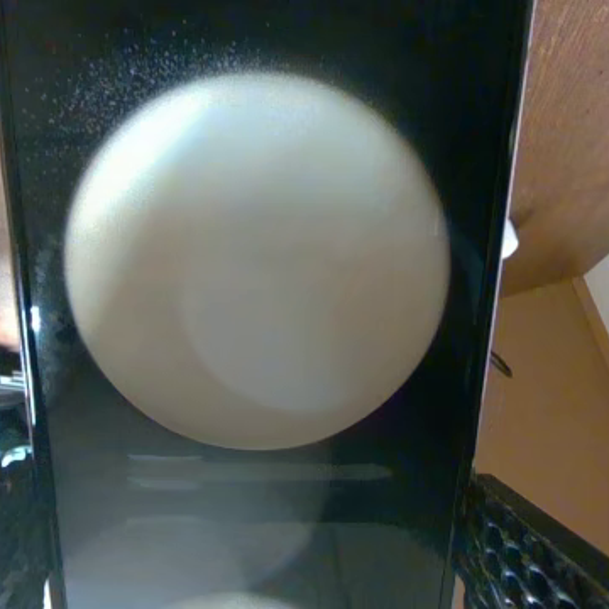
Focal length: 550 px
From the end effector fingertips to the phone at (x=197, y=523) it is 11 mm.
